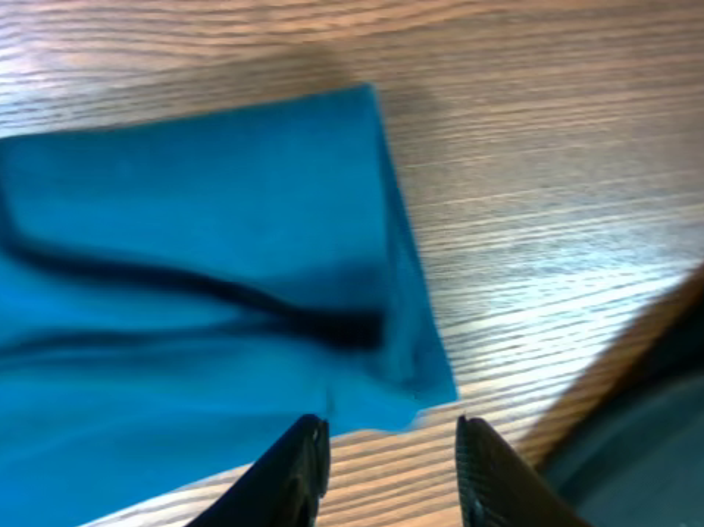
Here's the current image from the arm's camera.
**For this image, determine the depth of the surface at (371,119).**
roughly 168 mm

**Which lies at the greater depth: the surface at (91,499) or the surface at (259,27)?**
the surface at (91,499)

**At what distance from the camera does the surface at (224,383) appear?**
roughly 183 mm

**What depth would a depth sensor at the camera report for the surface at (506,148)?**
roughly 182 mm

